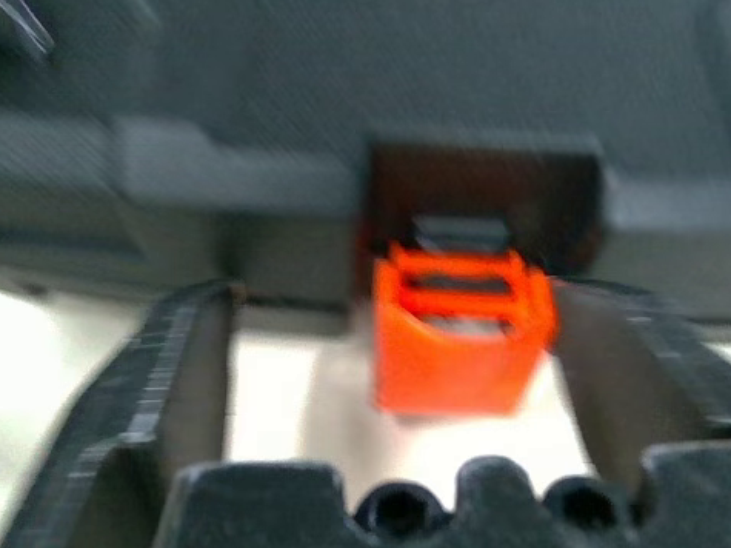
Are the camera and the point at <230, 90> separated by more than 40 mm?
yes

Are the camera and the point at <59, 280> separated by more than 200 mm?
no

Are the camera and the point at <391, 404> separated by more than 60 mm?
yes

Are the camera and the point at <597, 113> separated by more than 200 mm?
no

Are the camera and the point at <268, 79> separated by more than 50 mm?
yes

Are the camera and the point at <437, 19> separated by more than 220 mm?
no

